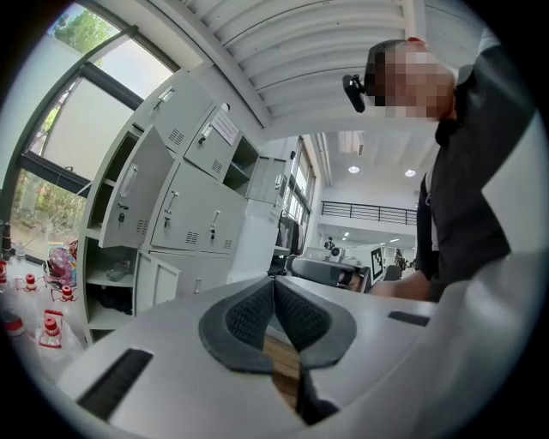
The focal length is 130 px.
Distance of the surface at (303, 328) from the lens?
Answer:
69 mm, roughly.
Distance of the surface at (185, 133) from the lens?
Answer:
534 mm, roughly.
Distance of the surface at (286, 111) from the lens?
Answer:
1613 mm, roughly.
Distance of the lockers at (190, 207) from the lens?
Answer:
630 mm, roughly.
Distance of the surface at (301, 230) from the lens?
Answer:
2994 mm, roughly.
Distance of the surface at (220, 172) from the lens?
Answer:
784 mm, roughly.
